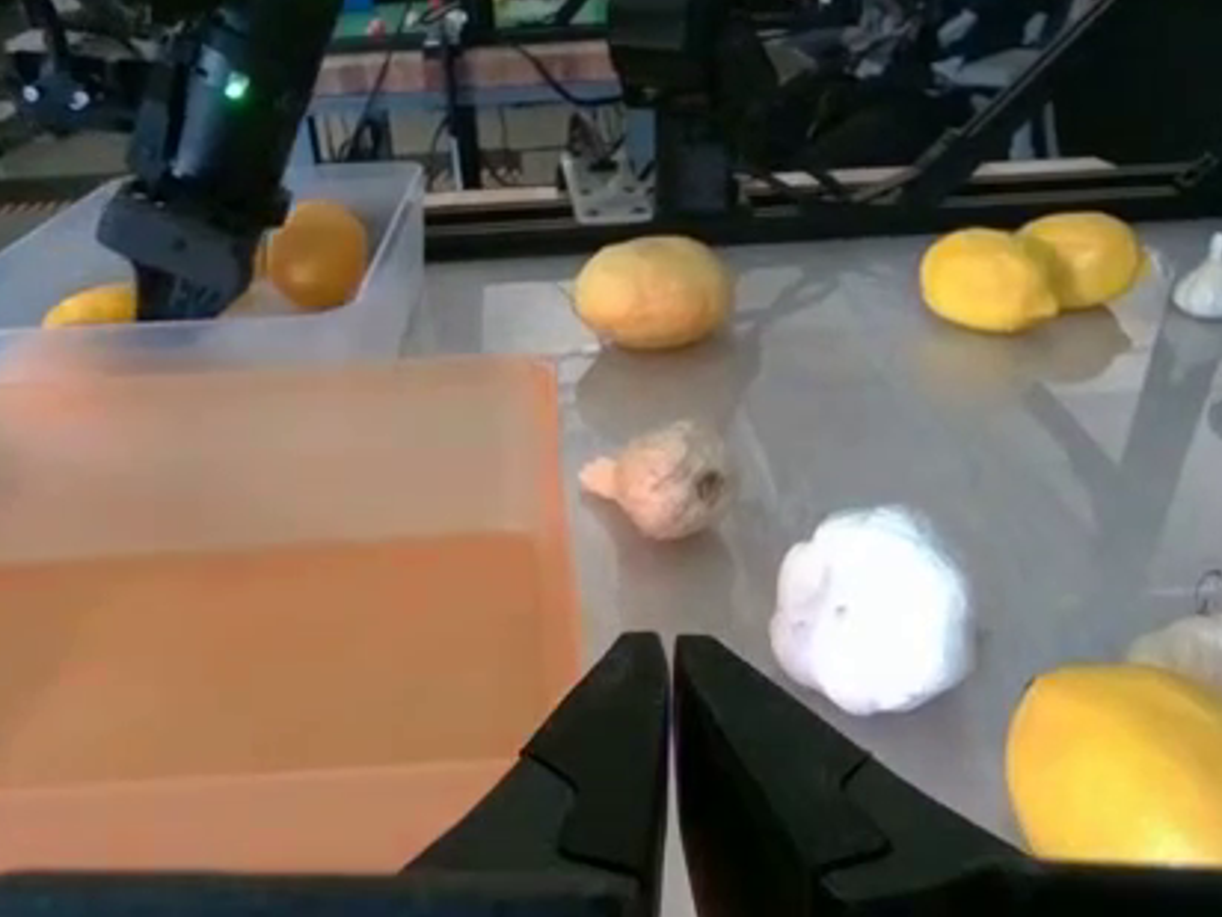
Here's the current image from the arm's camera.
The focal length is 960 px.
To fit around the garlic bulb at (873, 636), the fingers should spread 5 cm.
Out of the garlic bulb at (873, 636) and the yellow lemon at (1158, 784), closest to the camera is the yellow lemon.
